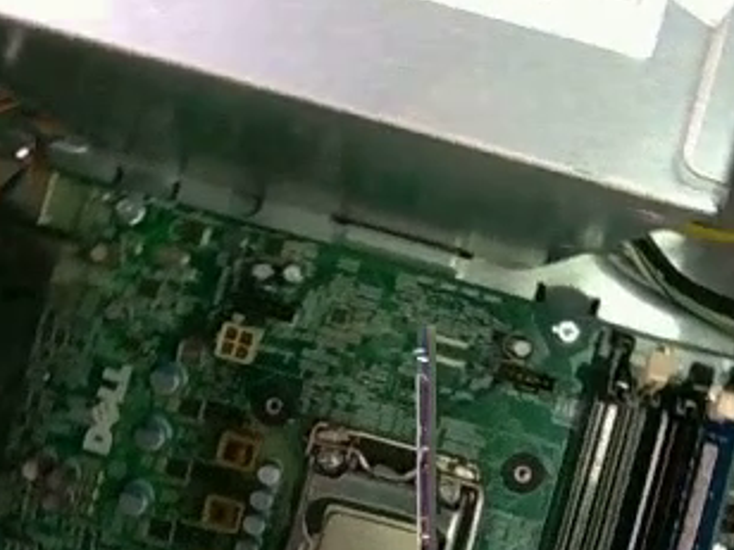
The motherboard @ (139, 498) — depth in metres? 0.264 m.
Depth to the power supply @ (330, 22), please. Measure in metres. 0.137 m.
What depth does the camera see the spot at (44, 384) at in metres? 0.274 m.
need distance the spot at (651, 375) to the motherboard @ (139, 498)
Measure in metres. 0.148 m.
